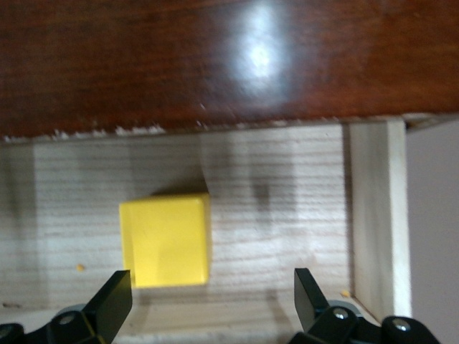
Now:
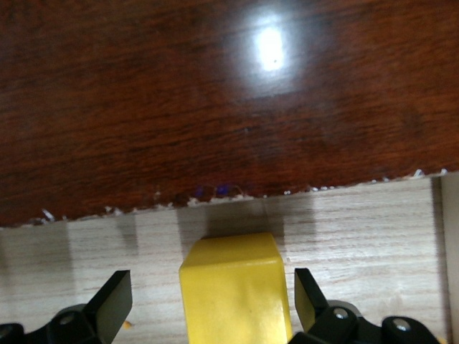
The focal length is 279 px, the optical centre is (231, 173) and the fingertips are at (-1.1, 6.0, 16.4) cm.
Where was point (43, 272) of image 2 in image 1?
[9, 217]
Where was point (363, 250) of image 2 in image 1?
[285, 213]
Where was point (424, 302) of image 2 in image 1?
[334, 260]
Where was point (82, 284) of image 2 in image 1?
[43, 229]
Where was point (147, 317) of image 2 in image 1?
[99, 262]
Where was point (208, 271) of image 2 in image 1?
[143, 207]
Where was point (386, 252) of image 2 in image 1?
[304, 216]
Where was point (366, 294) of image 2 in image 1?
[286, 251]
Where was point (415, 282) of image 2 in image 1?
[327, 243]
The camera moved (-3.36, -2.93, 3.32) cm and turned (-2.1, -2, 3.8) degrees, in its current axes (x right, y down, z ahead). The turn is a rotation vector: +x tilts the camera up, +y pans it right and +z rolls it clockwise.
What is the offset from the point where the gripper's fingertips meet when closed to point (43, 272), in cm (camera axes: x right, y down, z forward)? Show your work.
Match in image 1: (9, 217)
Lens distortion: small
Without the rotation = (9, 217) rotated by (2.1, 2, -3.8) degrees = (29, 219)
Shift in y = 219 - 272 = -53 px
Pixels from centre = 219 - 173 = 46 px
Depth = (focal length × move down - pixels from centre × move ahead) / shift = (279 × (-2.93) - 46 × 3.32) / (-53) = (-817.47 - 152.72) / (-53) = -970.19 / (-53) = 18.3 cm
Right of the camera ≈ -12.5 cm
Down from the camera ≈ 6.6 cm
From the fingertips = (right, down, depth) - fingertips = (-12.5, 6.6, 18.3) - (-1.1, 6.0, 16.4) = (-11.4, 0.6, 1.9) cm
Would the fingertips close on that exact spot? no
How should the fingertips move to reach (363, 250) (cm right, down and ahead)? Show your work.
Match in image 1: (285, 213)
Lens distortion: small
Without the rotation = (285, 213) rotated by (2.1, 2, -3.8) degrees = (297, 199)
Shift in x = 297 - 363 = -66 px
Pixels from centre = 297 - 231 = 66 px
Depth = (focal length × move right - pixels from centre × move ahead) / shift = (279 × (-3.36) - 66 × 3.32) / (-66) = (-937.44 - 219.12) / (-66) = -1156.56 / (-66) = 17.5 cm
Right of the camera = (x - centre x) × depth / focal length = (363 - 231) × 17.5 / 279 = 8.3 cm
Down from the camera = (y - centre y) × depth / focal length = (250 - 173) × 17.5 / 279 = 4.8 cm
From the fingertips = (right, down, depth) - fingertips = (8.3, 4.8, 17.5) - (-1.1, 6.0, 16.4) = (9.4, -1.2, 1.1) cm
Would the fingertips close on that exact spot? no
